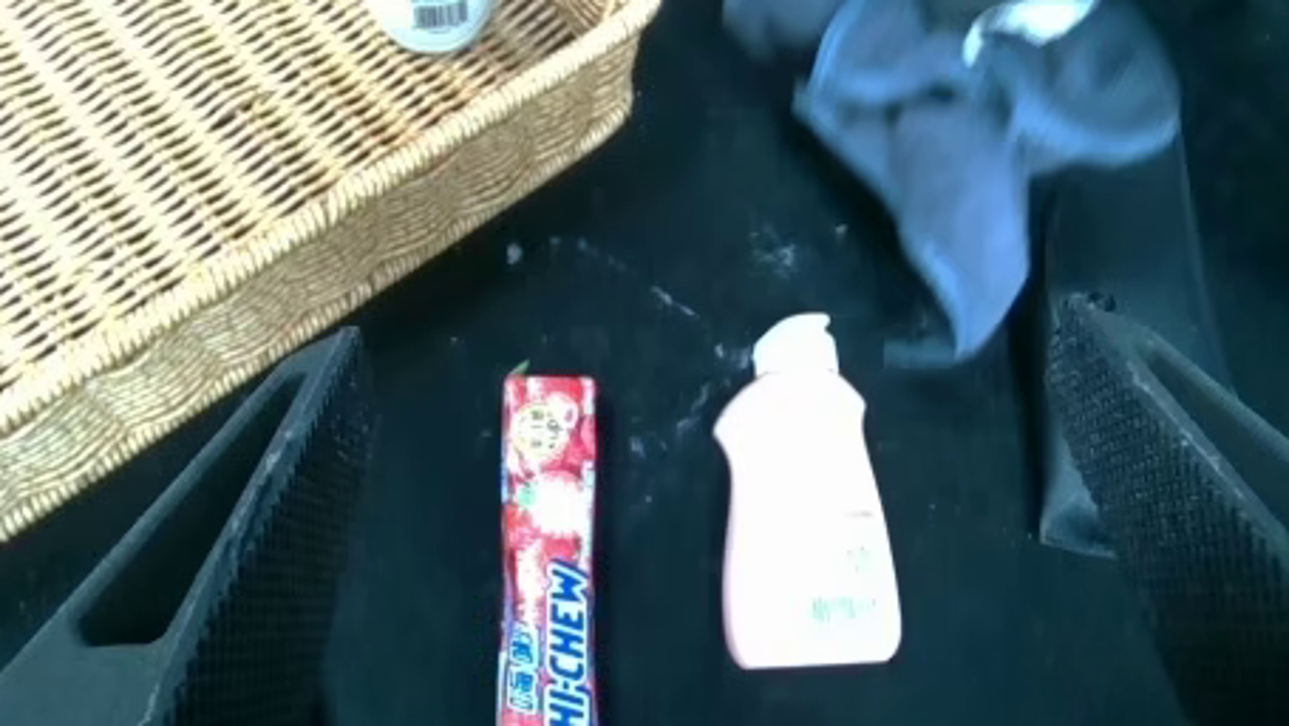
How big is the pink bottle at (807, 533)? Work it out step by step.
Physical size ≈ 11.5 cm
Opposite edges: (797, 316), (814, 664)
Apparent size = sqrt((814 - 797)^2 + (664 - 316)^2) = 348 px
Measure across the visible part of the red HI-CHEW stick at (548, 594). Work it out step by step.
Physical size ≈ 2.6 cm
Opposite edges: (505, 594), (593, 594)
Apparent size = 593 - 505 = 88 px
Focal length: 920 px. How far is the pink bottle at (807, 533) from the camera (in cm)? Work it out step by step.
Depth = focal length * physical size / apparent size = 920 * 11.5 / 348 = 30.4 cm
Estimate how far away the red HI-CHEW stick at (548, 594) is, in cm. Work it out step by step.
Depth = focal length * physical size / apparent size = 920 * 2.6 / 88 = 27.2 cm
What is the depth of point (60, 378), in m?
0.228
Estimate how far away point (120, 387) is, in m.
0.250
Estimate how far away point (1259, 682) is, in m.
0.083
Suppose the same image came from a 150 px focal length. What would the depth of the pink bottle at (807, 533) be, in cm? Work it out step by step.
Depth = focal length * physical size / apparent size = 150 * 11.5 / 348 = 5.0 cm
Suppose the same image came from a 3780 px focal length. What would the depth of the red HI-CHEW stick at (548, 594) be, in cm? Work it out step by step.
Depth = focal length * physical size / apparent size = 3780 * 2.6 / 88 = 111.7 cm
